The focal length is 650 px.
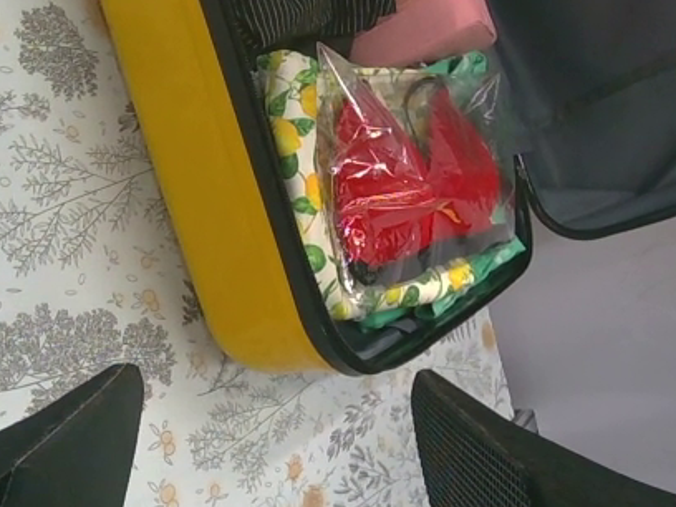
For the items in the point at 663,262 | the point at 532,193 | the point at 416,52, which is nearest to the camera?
the point at 416,52

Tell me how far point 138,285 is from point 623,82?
538mm

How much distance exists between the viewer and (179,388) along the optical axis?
0.439 m

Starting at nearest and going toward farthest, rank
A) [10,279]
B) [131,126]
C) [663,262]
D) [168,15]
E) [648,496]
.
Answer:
[648,496] → [10,279] → [168,15] → [131,126] → [663,262]

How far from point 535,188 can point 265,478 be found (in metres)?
0.439

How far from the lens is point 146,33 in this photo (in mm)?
414

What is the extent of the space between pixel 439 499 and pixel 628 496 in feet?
0.158

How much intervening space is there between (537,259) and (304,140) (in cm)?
57.8

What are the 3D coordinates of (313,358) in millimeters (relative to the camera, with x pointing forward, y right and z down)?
(408, -16, 67)

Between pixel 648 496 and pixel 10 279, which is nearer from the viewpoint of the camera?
pixel 648 496

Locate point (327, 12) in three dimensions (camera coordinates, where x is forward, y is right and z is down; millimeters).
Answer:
(493, -9, -177)

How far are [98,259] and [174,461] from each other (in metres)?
0.145

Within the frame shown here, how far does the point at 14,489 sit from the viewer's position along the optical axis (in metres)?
0.076

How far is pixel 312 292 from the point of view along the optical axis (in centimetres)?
38.2

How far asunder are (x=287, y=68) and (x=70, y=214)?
16.0 cm

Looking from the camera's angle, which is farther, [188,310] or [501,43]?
[501,43]

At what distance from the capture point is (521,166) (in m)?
0.715

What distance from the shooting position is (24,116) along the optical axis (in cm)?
38.3

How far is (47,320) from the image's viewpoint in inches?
14.48

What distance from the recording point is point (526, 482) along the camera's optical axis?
0.271 feet

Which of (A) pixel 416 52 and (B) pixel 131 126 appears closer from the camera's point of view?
(B) pixel 131 126

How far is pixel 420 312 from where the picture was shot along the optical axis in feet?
1.713

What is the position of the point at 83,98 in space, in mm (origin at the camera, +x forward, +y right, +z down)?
(422, -168, -102)
